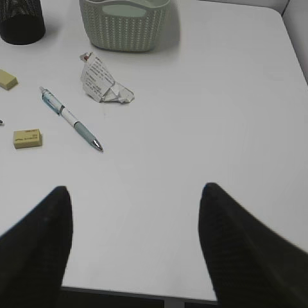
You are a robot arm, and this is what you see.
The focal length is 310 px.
The range from the camera to the green basket seen at (124, 24) is 47.7 cm.
Along the camera's viewing axis, the surface at (176, 92) is 48.5 cm out.
The surface at (85, 122) lies at roughly 43.3 cm from the camera.
For the surface at (281, 210) versus the surface at (270, 71), closer to the camera is the surface at (281, 210).
The distance between the camera and the surface at (239, 181) comes out to 40.1 cm.
